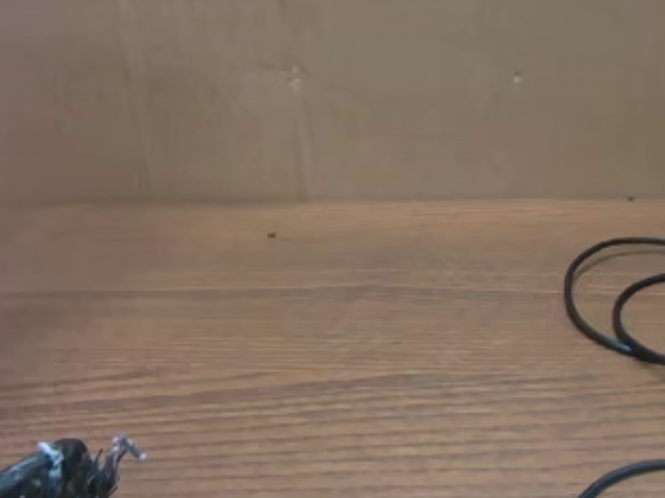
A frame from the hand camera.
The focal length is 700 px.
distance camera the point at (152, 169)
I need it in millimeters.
Somewhere near 684 millimeters.

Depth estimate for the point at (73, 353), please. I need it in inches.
Somewhere near 18.8 inches.

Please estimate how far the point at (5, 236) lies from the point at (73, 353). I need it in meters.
0.234 meters

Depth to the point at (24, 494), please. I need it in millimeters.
86 millimeters or so.

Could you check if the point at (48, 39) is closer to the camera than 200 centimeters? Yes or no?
yes

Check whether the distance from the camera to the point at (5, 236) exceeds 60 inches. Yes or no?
no

